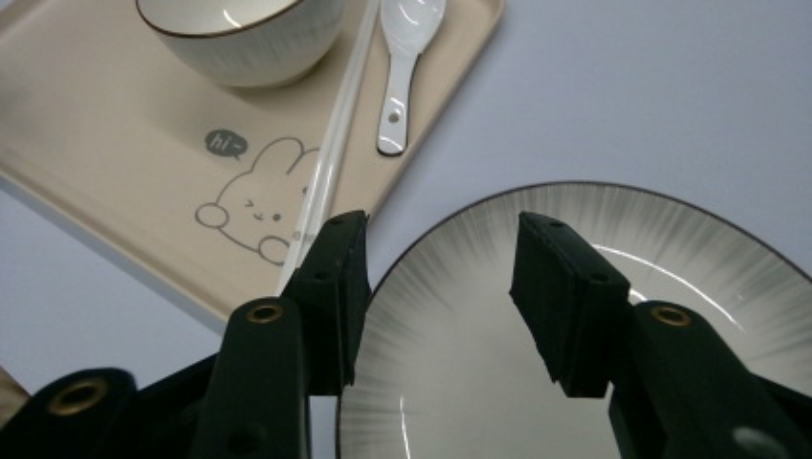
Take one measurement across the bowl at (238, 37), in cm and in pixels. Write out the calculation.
Real size ≈ 8.8 cm
Edge pixels: (163, 43), (332, 43)
Size in the image = 332 − 163 = 169 px
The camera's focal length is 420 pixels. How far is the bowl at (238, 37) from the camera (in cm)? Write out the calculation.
Distance from the camera = focal length × real size / size in the image = 420 × 8.8 / 169 = 21.9 cm
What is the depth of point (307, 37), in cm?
22.0
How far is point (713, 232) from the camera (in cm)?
16.3
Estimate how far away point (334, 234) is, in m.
0.095
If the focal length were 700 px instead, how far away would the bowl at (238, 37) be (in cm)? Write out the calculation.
Distance from the camera = focal length × real size / size in the image = 700 × 8.8 / 169 = 36.4 cm
